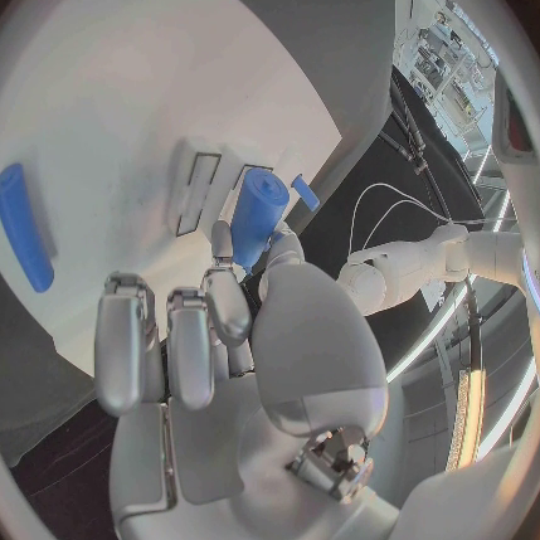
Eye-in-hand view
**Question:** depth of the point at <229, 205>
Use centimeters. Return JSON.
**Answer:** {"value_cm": 13}

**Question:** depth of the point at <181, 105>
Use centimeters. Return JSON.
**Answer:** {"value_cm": 6}

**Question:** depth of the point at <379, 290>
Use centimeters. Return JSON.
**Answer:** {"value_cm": 28}

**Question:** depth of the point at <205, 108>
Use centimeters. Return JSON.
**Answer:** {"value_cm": 7}

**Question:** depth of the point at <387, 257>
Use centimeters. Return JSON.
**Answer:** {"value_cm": 30}

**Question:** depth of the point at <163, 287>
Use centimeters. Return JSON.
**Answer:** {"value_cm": 17}

